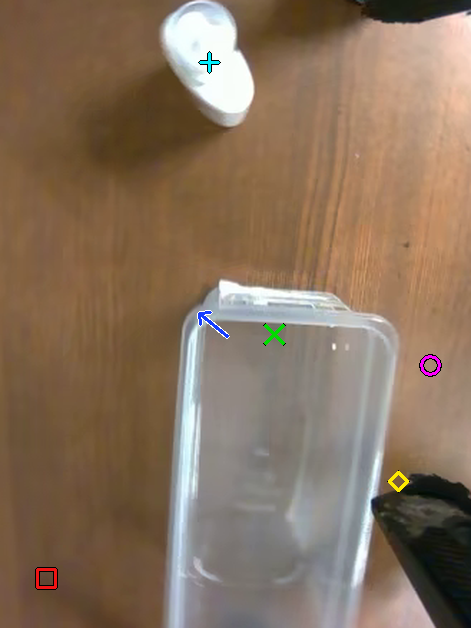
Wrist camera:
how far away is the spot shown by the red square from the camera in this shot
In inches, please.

approximately 18.3 in

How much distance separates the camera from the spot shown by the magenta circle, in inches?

approximately 15.8 in

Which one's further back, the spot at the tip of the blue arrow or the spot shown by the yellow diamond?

the spot shown by the yellow diamond

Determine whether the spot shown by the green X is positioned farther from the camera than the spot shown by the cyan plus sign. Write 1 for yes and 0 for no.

1

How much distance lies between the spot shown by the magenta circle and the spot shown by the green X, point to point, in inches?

approximately 5.4 in

